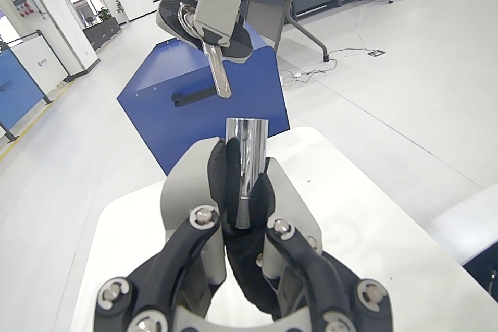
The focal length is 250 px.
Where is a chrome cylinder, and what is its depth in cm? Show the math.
Location: (245, 155)
Endpoints: (244, 229), (247, 118)
Apparent size = √((247 − 244)² + (229 − 118)²) = 111 px
Actual size ≈ 5.2 cm
Distance = focal length × actual size ÷ apparent size = 250 × 5.2 ÷ 111 = 11.7 cm
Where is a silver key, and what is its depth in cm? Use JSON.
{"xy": [218, 73], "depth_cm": 13.7}
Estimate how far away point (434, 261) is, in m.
0.331
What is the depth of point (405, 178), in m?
1.193
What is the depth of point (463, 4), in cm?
262.3
